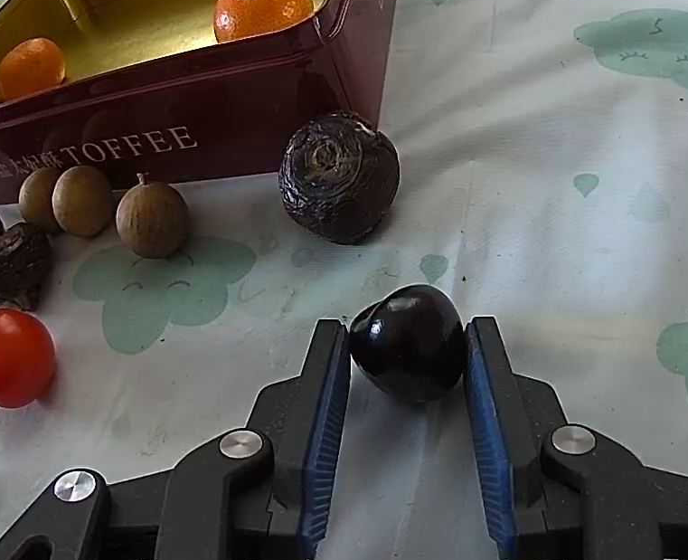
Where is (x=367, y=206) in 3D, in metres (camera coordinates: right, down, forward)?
(0.006, -0.020, 0.149)

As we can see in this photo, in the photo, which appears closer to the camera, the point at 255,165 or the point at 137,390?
the point at 137,390

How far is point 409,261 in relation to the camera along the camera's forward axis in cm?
14.8

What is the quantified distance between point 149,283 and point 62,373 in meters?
0.04

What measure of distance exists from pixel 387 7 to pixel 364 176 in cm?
10.1

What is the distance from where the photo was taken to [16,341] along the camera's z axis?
0.15 m

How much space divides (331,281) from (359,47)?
7.5 cm

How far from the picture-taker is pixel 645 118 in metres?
0.15

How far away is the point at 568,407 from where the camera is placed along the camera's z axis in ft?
0.38

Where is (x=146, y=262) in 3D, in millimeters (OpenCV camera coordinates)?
(-66, -4, 179)

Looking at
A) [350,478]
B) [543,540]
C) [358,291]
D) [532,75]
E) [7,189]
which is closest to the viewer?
[543,540]

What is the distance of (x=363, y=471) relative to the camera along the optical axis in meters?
0.12

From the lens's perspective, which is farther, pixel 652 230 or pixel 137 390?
pixel 137 390

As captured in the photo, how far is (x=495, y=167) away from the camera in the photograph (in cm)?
15.6

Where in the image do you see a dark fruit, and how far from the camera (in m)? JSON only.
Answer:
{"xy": [409, 344], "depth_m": 0.111}

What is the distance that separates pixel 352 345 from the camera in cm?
12.1

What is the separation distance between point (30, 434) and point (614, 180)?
0.19 m

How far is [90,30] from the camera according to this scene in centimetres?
30.6
